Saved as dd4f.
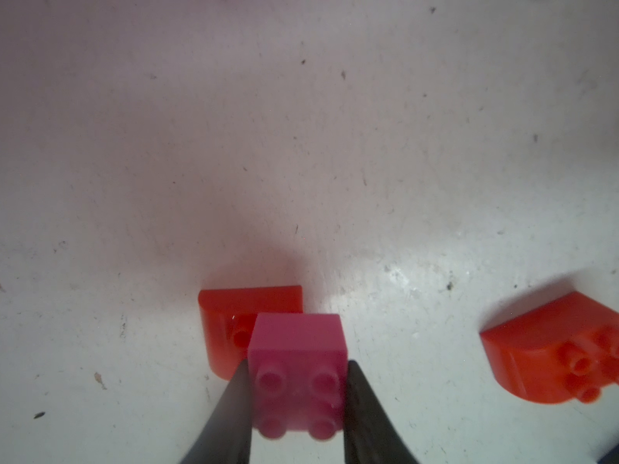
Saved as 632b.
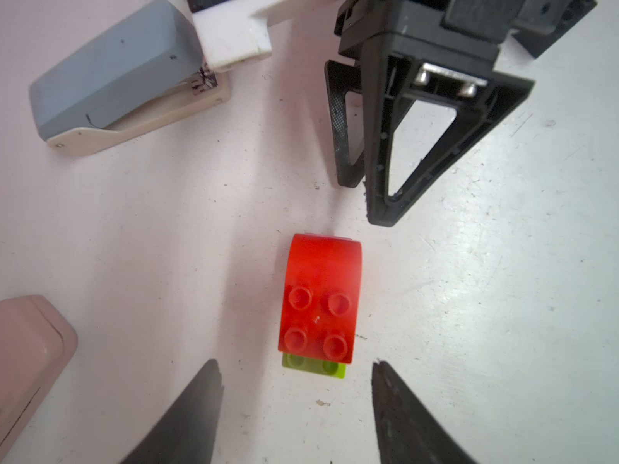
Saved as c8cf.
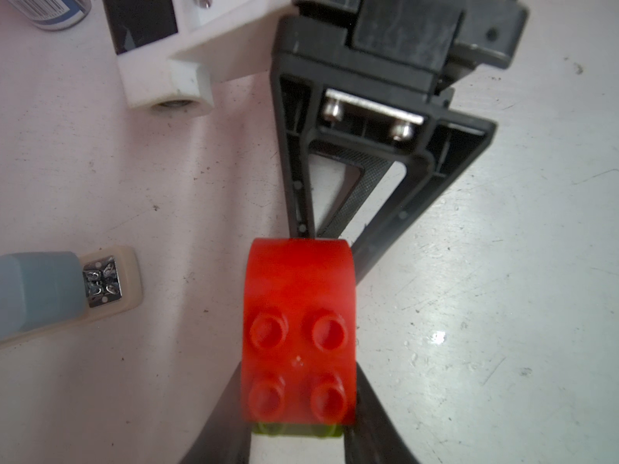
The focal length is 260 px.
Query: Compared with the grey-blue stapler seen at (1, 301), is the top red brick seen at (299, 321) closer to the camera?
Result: yes
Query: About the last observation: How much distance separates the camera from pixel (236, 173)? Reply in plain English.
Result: The camera is 17.6 centimeters from pixel (236, 173).
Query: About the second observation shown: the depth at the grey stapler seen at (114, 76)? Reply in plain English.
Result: Depth: 16.0 centimeters.
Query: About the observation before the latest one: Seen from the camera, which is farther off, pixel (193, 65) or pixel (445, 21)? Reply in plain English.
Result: Pixel (193, 65), I'd say.
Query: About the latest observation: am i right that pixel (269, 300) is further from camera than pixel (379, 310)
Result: no
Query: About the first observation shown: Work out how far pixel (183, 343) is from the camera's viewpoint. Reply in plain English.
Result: Maybe 12.6 centimeters.
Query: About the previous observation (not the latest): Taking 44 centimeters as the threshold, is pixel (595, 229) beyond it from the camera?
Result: no
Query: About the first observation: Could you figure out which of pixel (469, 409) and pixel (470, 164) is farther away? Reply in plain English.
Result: Pixel (469, 409) is the more distant one.
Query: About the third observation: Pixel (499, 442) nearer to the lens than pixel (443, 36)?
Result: no
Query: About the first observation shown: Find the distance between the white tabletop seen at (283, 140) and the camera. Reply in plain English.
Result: It's about 10.1 centimeters away.
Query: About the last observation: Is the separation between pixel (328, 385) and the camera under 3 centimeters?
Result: no
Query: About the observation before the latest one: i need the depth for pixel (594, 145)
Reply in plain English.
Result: Pixel (594, 145) sits about 19.2 centimeters away.
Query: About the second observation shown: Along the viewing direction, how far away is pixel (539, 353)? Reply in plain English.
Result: Somewhere near 19.1 centimeters.
